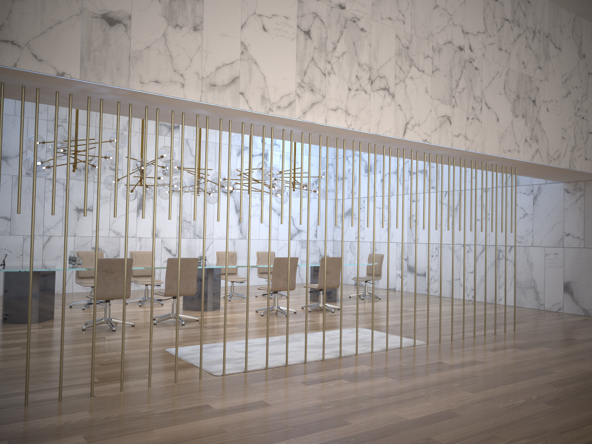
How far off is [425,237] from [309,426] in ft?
31.5

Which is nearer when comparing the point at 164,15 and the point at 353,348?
the point at 164,15

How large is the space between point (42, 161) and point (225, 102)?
418cm

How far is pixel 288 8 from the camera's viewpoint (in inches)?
198

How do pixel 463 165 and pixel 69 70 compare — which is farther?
pixel 463 165

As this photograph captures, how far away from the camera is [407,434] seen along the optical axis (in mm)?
3512

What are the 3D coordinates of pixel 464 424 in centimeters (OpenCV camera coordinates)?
(123, 147, 374)

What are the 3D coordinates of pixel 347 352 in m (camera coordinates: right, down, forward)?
(0.59, 1.50, 5.90)

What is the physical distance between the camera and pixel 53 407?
12.8ft

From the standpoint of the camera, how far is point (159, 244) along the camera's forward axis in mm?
12478

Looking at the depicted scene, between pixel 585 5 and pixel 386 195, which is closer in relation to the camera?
pixel 585 5

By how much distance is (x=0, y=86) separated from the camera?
385 centimetres

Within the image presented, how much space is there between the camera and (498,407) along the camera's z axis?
4129 mm

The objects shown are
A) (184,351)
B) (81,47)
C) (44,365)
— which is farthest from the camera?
(184,351)

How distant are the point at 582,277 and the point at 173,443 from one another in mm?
8741

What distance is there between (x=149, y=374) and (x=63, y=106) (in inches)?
101

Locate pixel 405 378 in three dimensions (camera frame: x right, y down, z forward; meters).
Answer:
(1.05, 1.50, 4.91)

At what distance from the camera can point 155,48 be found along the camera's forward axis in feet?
14.0

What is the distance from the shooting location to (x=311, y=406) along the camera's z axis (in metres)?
4.06

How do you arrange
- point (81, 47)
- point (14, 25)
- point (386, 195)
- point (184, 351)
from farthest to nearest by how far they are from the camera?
point (386, 195)
point (184, 351)
point (81, 47)
point (14, 25)

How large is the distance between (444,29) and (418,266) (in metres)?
7.41

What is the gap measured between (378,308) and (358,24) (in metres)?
5.83

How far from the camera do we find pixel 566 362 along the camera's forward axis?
574 cm
